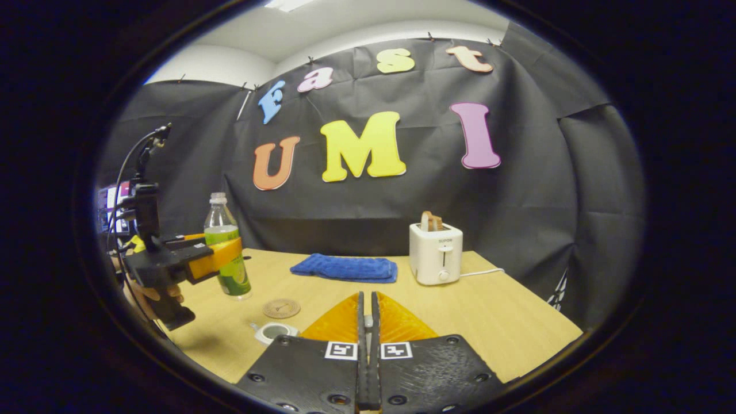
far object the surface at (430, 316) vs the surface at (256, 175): surface at (256, 175)
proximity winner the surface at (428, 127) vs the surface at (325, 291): surface at (325, 291)
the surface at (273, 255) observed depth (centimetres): 78
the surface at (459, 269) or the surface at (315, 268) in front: surface at (459, 269)
